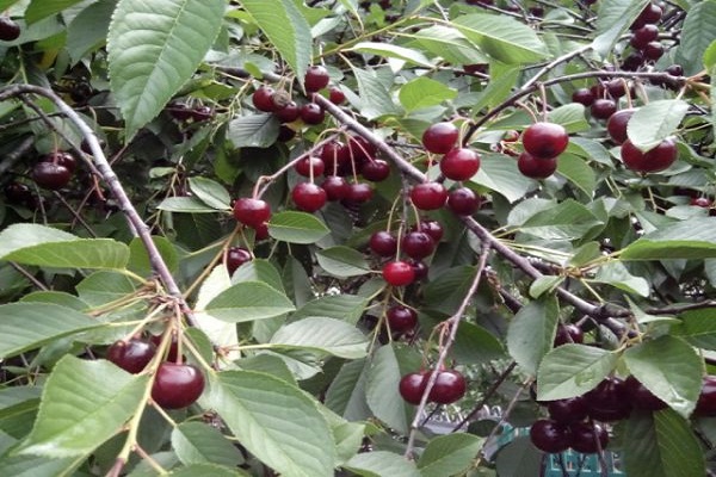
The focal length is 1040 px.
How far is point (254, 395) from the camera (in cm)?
37.7
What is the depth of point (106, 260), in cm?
41.5
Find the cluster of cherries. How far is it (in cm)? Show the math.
Position in the image: (167, 373)
Opposite edges: (116, 341), (198, 396)
Span in pixels = √((198 - 116)² + (396 - 341)²) = 99 px
Actual span ≈ 3.6 cm
Depth = focal length · actual span / span in pixels = 1040 · 3.6 / 99 = 37.8 cm
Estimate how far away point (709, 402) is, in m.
0.466
